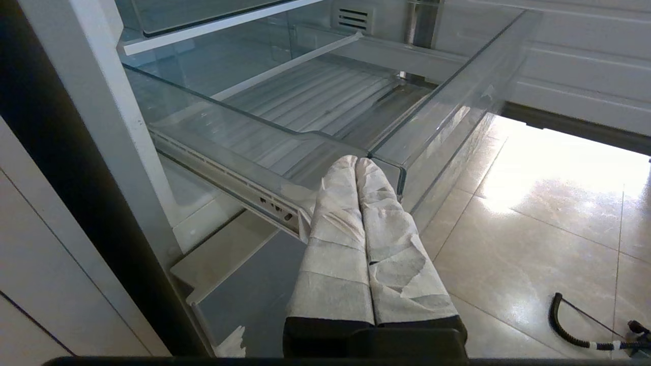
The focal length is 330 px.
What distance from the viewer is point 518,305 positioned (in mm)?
1128

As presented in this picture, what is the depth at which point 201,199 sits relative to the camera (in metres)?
0.381

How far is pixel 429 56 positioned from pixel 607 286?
1.148m

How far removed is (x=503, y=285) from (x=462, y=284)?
0.145 metres

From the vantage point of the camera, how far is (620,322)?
106.2cm

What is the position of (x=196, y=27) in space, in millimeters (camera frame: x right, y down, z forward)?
(-112, -144, 309)

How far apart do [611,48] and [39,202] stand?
2.175 ft

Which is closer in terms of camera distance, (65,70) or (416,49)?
(65,70)

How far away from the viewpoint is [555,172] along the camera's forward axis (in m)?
1.547

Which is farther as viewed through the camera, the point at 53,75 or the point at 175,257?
the point at 175,257

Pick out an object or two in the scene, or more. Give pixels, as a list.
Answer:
- drawer [325, 101]

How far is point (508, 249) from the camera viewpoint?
1.285 meters

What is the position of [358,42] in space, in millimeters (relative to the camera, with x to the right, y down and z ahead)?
(72, -268, 631)

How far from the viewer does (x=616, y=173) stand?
1528 millimetres

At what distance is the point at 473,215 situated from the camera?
1403mm

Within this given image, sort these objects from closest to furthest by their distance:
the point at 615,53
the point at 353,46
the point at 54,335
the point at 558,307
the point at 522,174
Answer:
the point at 54,335
the point at 615,53
the point at 353,46
the point at 558,307
the point at 522,174

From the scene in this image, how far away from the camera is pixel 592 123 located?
506 mm

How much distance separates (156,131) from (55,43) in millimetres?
121
